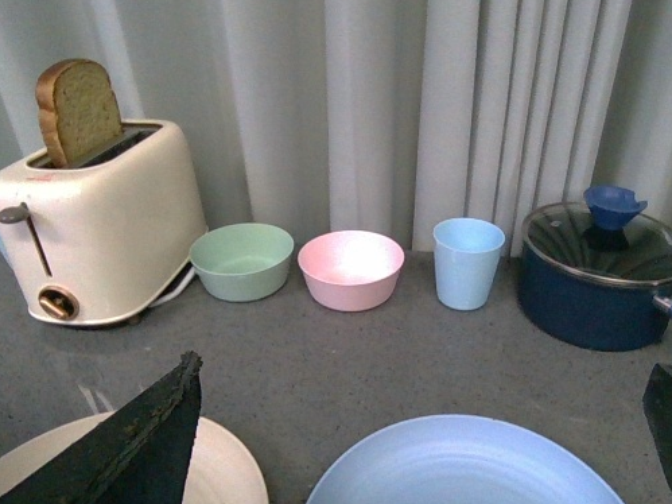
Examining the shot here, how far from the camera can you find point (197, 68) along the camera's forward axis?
2.151ft

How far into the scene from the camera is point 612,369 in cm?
49.1

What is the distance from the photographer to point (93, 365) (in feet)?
1.727

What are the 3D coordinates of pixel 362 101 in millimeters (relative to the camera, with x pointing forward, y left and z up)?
(596, -31, 167)

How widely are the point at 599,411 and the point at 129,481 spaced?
46.4cm

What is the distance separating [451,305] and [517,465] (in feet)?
0.710

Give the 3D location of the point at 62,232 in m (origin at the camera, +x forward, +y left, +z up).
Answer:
(0.504, 0.248, 0.018)

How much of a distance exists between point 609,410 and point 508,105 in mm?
328

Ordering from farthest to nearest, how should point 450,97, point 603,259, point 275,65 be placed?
point 275,65 > point 450,97 > point 603,259

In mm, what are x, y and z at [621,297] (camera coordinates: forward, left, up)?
(475, -264, -42)

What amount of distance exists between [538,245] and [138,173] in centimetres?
41.0

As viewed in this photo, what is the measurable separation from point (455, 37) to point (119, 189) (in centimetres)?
36.5

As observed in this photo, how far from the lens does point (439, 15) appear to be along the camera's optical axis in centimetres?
53.6

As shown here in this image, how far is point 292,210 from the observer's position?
713 millimetres

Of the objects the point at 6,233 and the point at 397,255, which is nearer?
the point at 6,233

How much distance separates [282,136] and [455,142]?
209 millimetres

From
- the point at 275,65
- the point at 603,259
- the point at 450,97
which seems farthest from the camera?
the point at 275,65

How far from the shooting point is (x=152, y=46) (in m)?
0.633

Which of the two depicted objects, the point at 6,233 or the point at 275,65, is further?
the point at 275,65

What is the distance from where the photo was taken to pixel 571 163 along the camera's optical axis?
60.4 cm

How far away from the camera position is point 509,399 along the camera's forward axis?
0.465 meters

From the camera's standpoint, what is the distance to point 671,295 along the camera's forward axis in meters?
0.474

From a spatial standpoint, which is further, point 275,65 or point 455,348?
point 275,65
